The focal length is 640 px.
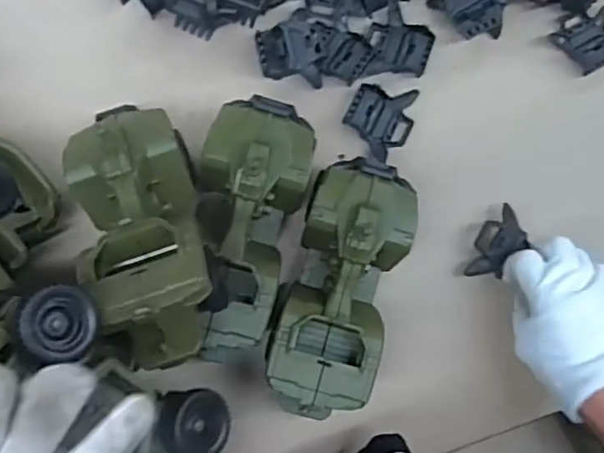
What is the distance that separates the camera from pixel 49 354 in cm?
34.6

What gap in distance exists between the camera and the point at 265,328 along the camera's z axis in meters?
0.46

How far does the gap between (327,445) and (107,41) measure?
1.235 ft

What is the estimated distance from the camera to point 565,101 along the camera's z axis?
22.88 inches

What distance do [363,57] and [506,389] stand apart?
0.31 metres

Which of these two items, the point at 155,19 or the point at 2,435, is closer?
the point at 2,435

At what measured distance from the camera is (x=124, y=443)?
325 mm

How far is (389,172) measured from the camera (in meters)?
0.48

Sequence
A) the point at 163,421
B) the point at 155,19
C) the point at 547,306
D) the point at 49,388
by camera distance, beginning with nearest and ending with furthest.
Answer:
the point at 49,388 < the point at 163,421 < the point at 547,306 < the point at 155,19

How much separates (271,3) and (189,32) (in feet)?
0.24

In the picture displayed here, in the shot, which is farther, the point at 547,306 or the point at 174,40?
the point at 174,40

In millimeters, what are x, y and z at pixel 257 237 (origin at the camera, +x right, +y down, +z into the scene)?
(-35, 9, 501)

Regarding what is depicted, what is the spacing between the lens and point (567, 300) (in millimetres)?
458

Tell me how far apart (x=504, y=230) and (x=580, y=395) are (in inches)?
5.67

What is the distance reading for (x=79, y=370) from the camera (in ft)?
0.99

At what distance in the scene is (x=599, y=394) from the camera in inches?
17.03

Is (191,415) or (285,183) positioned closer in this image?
(191,415)

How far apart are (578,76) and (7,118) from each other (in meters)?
0.49

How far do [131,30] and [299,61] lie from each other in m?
0.14

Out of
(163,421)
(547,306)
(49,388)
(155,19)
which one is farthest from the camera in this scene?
(155,19)

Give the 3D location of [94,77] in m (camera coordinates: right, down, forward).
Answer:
(-0.169, -0.122, 0.529)

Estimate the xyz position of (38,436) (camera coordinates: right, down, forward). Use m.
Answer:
(-0.123, 0.098, 0.305)

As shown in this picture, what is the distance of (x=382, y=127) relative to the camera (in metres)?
0.54
